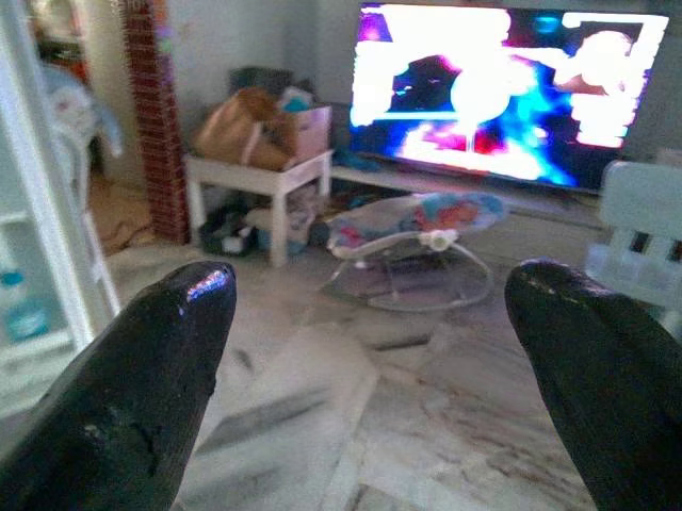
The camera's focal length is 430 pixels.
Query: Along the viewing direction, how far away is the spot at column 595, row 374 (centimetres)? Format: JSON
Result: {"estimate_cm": 7.2}
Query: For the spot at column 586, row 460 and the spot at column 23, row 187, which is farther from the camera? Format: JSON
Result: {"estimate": "spot at column 23, row 187"}
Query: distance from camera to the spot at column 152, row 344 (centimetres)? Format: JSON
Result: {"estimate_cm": 6.7}
